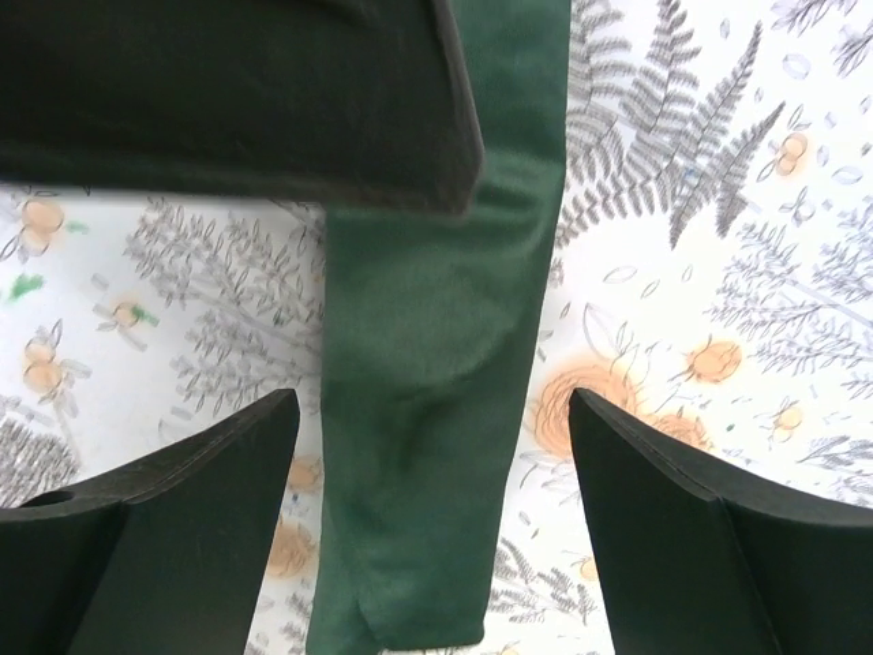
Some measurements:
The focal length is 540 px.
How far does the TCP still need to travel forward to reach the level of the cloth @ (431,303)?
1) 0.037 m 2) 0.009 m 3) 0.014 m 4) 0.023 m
1
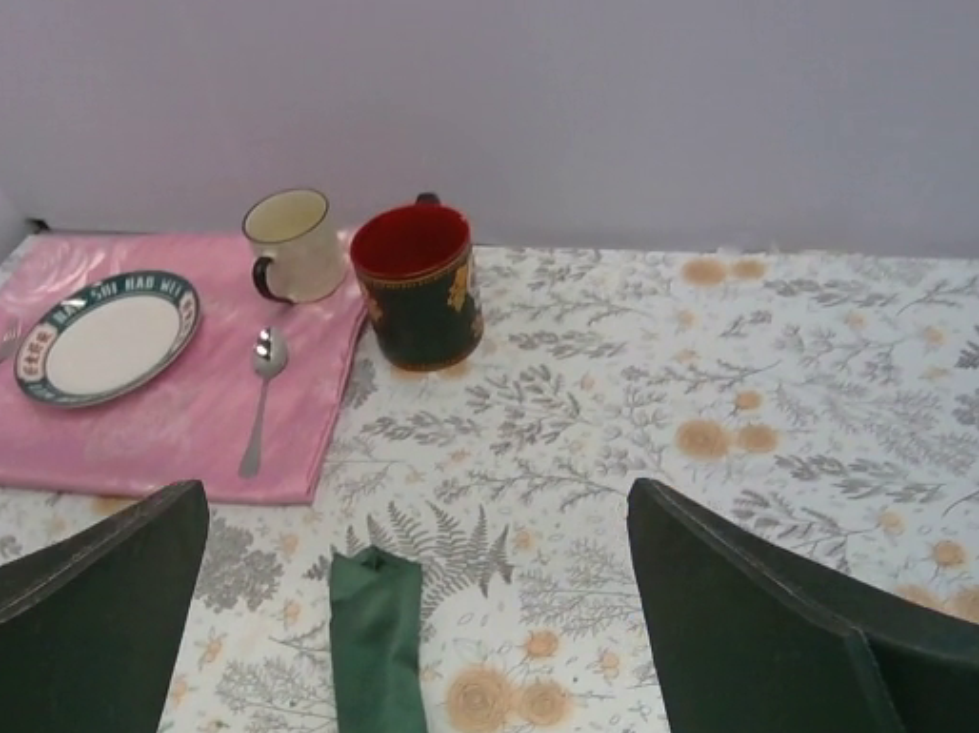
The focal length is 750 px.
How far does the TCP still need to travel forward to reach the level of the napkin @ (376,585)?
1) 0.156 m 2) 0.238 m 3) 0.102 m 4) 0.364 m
1
